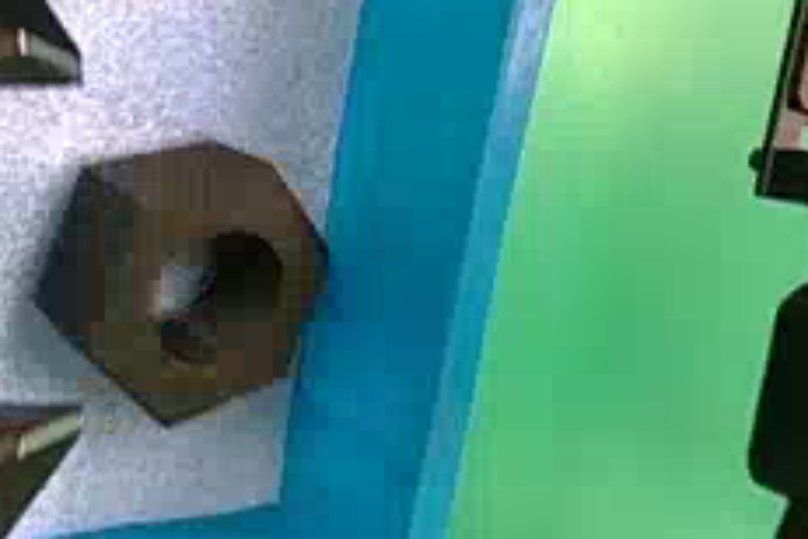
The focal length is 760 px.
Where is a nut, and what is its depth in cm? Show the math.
Position in the image: (243, 204)
Edge pixels: (87, 169), (290, 372)
Size in the image = √((290 − 87)² + (372 − 169)²) = 287 px
Physical size ≈ 11.1 cm
Depth = focal length × physical size / size in the image = 760 × 11.1 / 287 = 29.4 cm
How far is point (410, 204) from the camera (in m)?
0.29
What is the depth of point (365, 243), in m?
0.32
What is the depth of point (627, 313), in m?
0.49
